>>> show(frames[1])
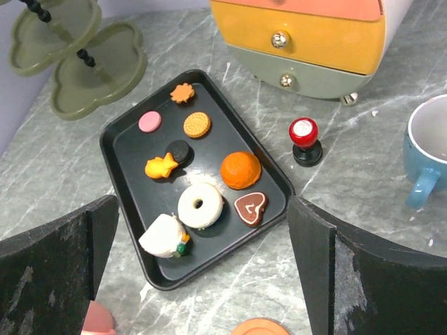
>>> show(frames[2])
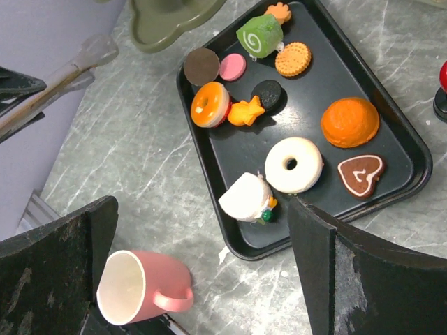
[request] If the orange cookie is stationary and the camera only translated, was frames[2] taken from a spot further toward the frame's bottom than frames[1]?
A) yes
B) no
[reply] A
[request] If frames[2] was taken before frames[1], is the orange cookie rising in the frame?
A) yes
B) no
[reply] B
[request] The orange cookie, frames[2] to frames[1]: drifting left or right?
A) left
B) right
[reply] A
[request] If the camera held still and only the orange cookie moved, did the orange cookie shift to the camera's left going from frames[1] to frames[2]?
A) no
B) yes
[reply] A
